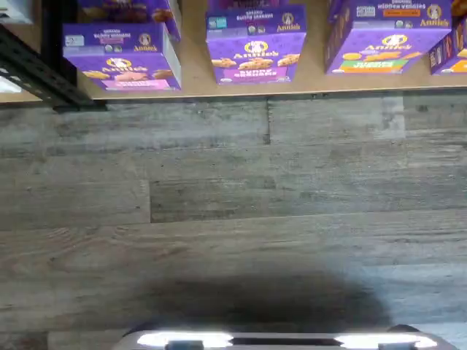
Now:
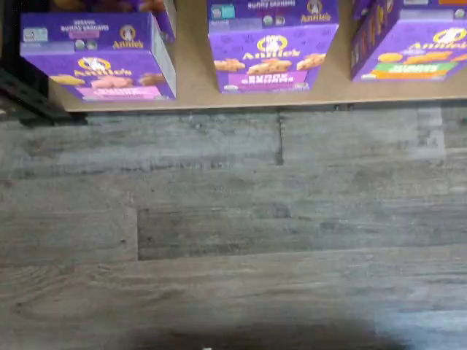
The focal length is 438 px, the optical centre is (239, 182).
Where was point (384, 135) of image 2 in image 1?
[354, 119]
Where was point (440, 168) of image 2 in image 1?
[400, 147]
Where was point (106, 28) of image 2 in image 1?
[129, 35]
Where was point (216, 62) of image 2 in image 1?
[213, 60]
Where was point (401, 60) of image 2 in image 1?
[361, 58]
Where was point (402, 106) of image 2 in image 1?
[370, 96]
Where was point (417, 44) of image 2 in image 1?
[371, 46]
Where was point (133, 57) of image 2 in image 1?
[149, 58]
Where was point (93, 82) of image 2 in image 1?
[116, 76]
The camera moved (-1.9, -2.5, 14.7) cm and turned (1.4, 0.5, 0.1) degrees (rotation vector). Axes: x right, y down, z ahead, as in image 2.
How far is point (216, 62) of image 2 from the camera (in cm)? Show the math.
In image 1: (213, 60)
Lens distortion: small
Corrected for the turn = (213, 60) rotated by (-1.4, -0.5, -0.1) degrees = (209, 71)
Shift in y = 71 − 62 = 9 px, too small to triangulate
Depth by eye ≈ 54.0 cm
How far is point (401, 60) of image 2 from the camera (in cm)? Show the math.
In image 1: (361, 58)
Lens distortion: small
Corrected for the turn = (361, 58) rotated by (-1.4, -0.5, -0.1) degrees = (356, 70)
Shift in x = 356 − 401 = -45 px
Pixels from centre = 356 − 239 = 117 px
Depth = (focal length × move right − pixels from centre × move ahead) ÷ shift = (438 × (-1.9) − 117 × 14.7) ÷ (-45) = (-832.2 − 1719.9) ÷ (-45) = -2552.1 ÷ (-45) = 56.7 cm
